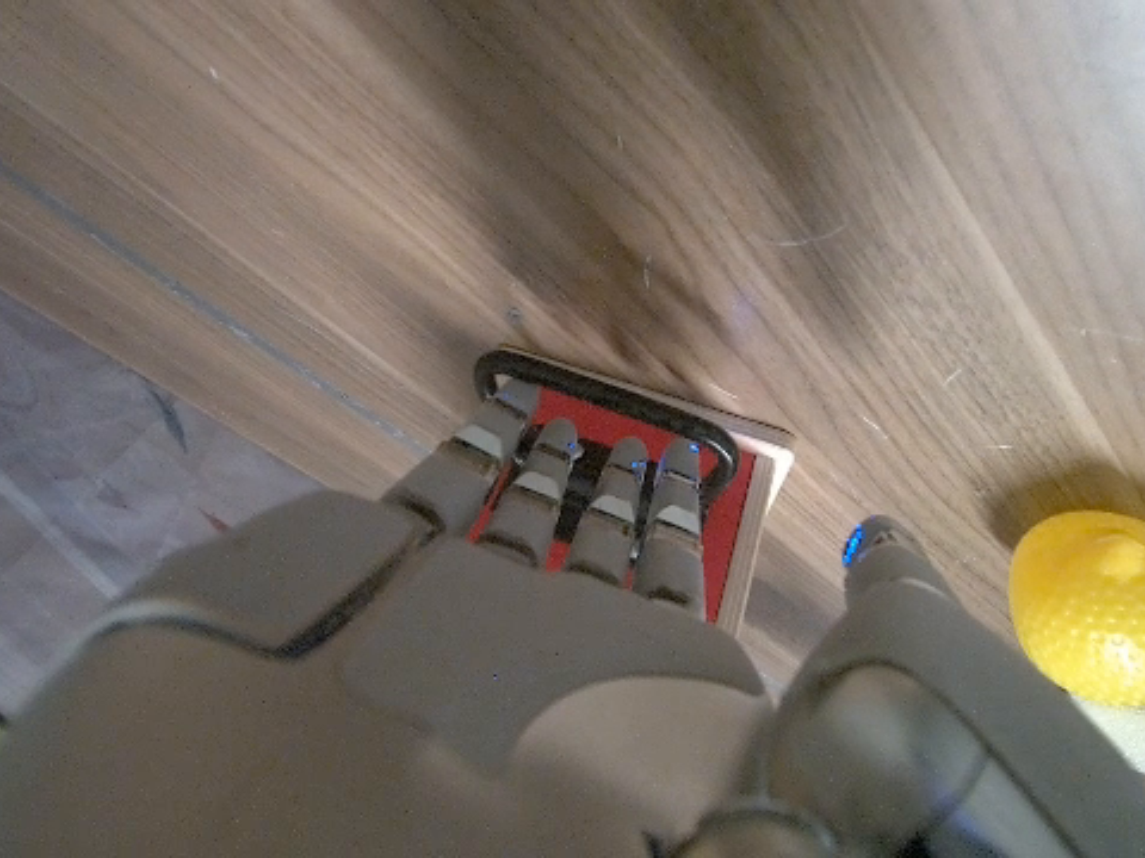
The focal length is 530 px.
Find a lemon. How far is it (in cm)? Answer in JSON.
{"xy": [1108, 597], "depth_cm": 17.4}
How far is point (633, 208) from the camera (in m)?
0.172
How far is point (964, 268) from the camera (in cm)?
14.9
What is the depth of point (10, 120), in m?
0.256
